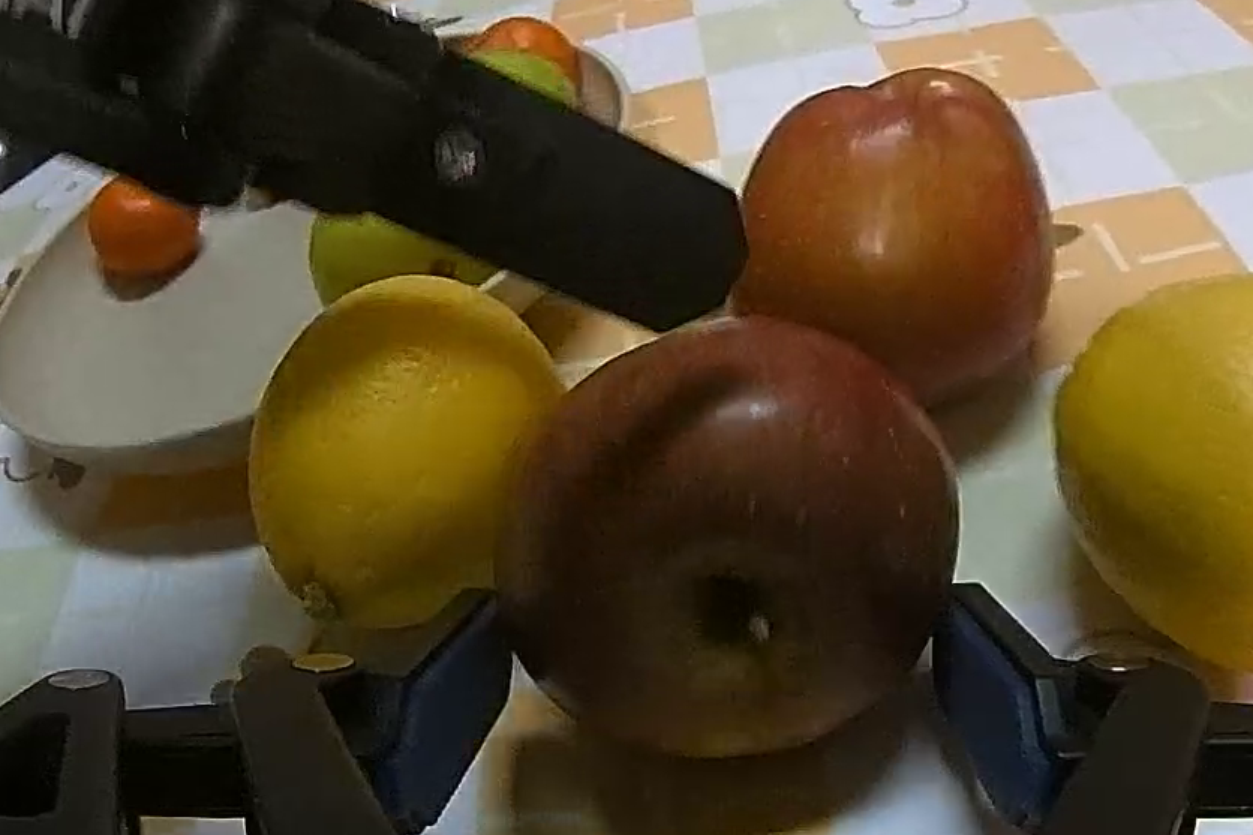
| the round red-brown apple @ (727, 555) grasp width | 0.05 meters |
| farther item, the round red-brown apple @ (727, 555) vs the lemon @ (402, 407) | The lemon |
